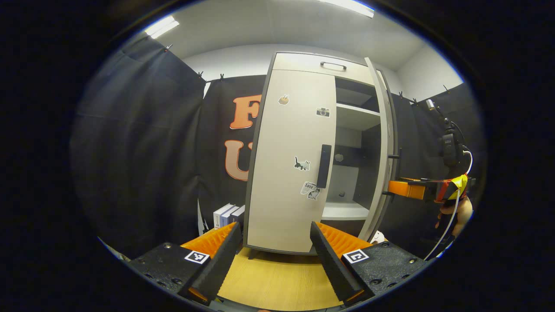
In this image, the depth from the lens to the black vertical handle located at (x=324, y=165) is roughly 400 millimeters.
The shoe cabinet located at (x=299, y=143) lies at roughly 444 millimeters from the camera.
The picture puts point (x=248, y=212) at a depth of 462 millimeters.
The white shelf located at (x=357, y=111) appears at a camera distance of 450 millimeters.
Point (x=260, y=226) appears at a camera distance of 462 millimeters.
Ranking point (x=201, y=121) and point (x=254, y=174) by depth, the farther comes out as point (x=201, y=121).
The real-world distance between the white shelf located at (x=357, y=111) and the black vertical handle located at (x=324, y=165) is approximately 290 millimeters.
